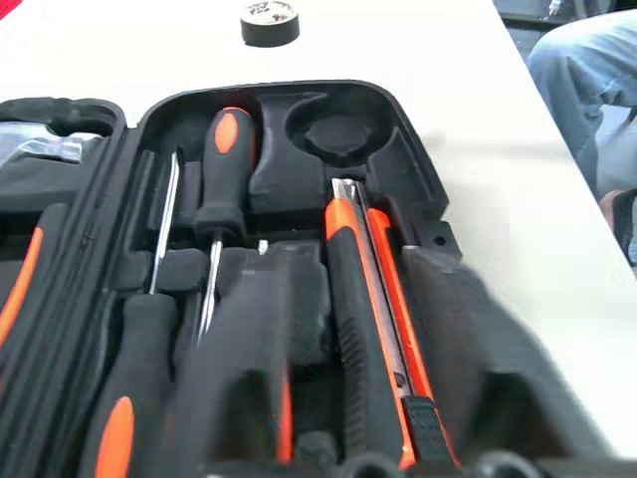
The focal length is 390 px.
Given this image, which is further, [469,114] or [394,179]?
[469,114]

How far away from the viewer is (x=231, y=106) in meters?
0.223

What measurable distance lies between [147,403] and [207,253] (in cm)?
6.4

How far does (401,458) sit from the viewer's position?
0.098 m

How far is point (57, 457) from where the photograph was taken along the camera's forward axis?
0.375 feet

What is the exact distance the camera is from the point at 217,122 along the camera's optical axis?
0.207m

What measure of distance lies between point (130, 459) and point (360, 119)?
18.2cm

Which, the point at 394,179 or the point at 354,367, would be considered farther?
the point at 394,179

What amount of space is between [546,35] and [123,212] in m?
0.965

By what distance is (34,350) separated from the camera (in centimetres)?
13.1

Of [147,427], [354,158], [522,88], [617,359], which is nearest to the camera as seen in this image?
[147,427]

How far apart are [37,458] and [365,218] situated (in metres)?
0.137

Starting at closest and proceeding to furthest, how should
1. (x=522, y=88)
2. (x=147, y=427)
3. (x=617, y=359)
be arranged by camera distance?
1. (x=147, y=427)
2. (x=617, y=359)
3. (x=522, y=88)

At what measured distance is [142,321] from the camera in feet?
0.459

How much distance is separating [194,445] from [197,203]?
0.136m

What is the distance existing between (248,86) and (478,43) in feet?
0.640

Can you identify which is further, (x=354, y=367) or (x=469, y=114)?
(x=469, y=114)

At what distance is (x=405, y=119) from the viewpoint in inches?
7.91

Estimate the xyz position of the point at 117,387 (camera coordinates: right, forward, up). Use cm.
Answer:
(-6.3, 12.4, -4.7)

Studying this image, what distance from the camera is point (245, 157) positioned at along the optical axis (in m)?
0.192

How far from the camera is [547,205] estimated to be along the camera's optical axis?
0.652ft

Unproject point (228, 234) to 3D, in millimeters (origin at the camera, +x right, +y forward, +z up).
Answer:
(-38, 169, 2)

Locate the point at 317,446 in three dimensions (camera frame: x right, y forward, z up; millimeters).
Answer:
(0, 119, -63)
